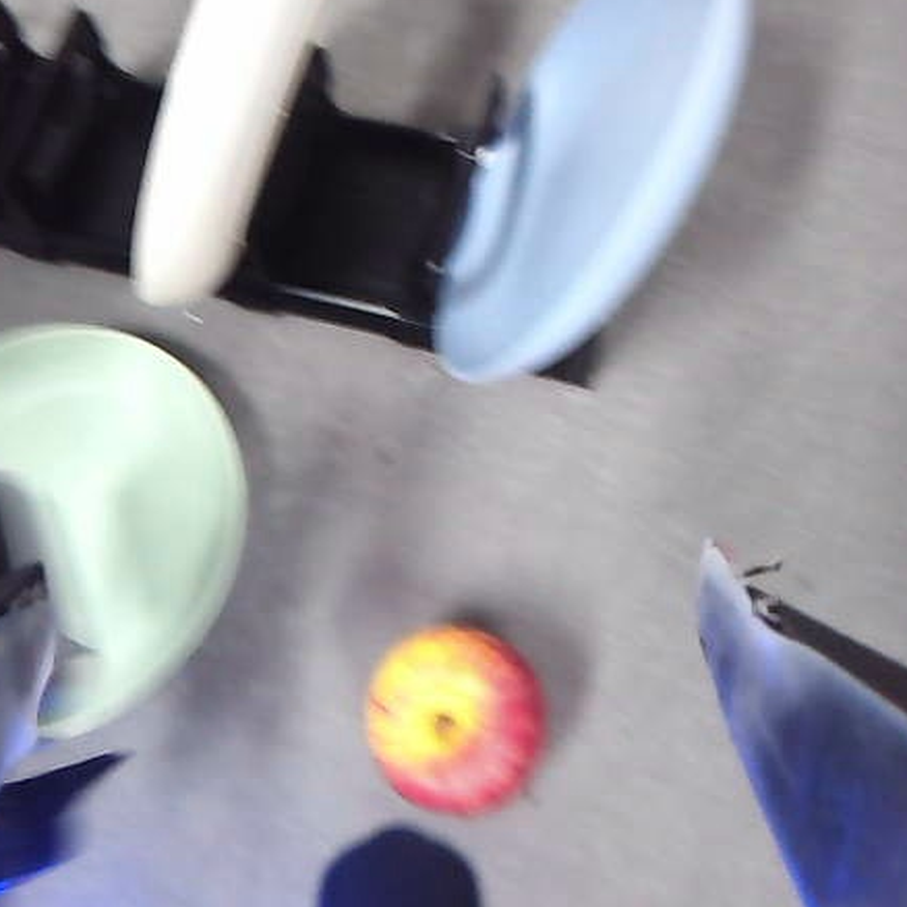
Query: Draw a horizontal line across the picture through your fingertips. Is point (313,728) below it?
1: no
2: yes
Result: 2
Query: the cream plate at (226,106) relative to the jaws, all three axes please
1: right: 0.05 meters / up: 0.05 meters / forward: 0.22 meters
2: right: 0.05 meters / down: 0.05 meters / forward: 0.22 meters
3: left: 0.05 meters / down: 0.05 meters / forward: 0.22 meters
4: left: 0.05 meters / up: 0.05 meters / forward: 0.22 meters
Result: 4
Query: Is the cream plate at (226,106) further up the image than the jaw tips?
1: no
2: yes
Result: 2
